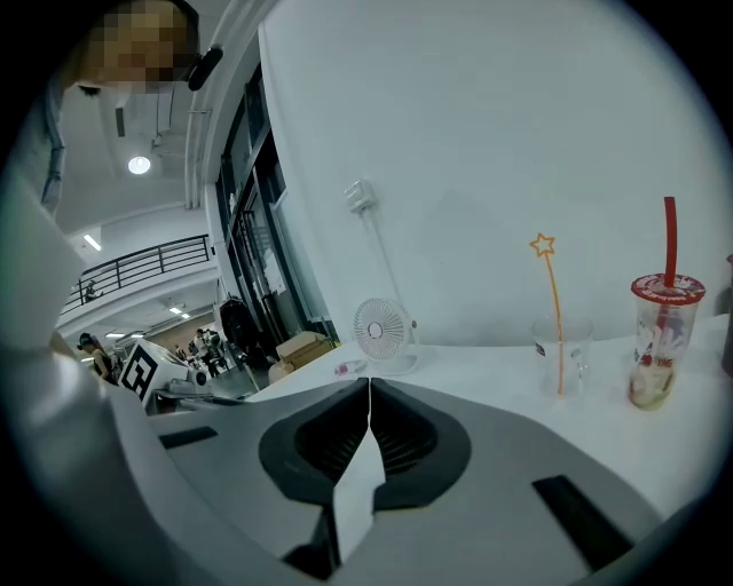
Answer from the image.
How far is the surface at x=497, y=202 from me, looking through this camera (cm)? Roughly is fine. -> About 31 cm.
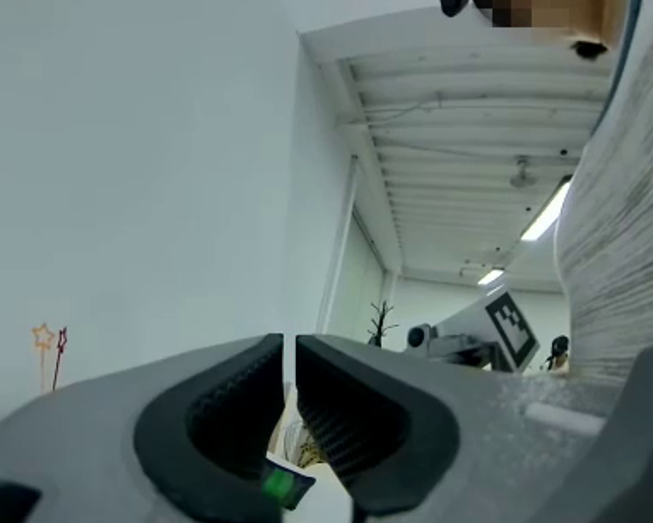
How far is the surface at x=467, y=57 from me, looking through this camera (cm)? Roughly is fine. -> About 120 cm.
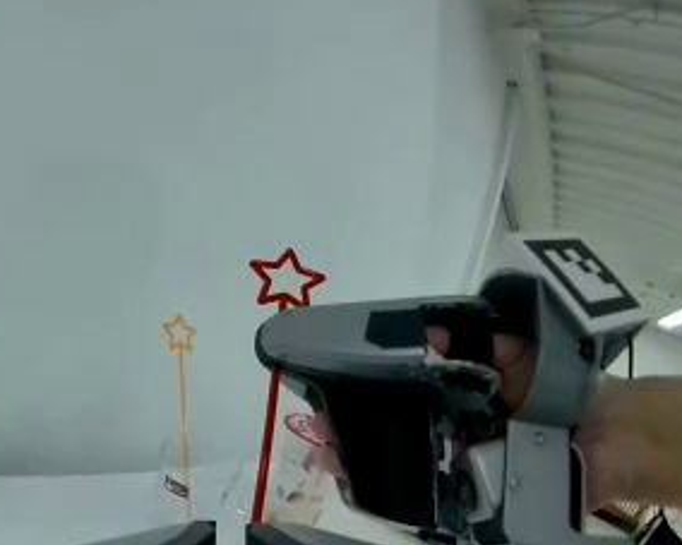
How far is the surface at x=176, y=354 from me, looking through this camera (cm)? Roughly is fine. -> About 50 cm.
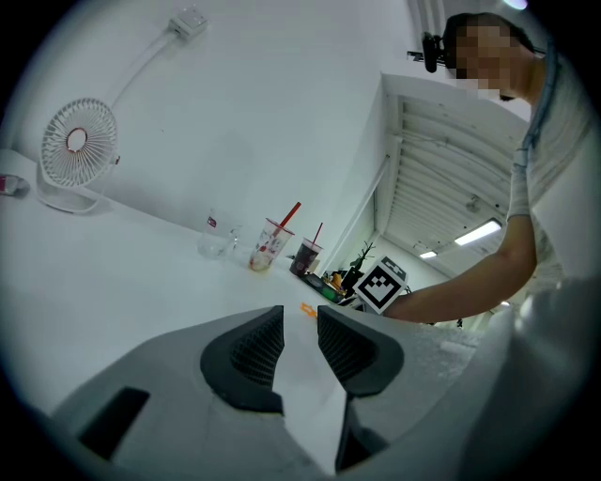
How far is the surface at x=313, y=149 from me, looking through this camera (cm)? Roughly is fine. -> About 68 cm.
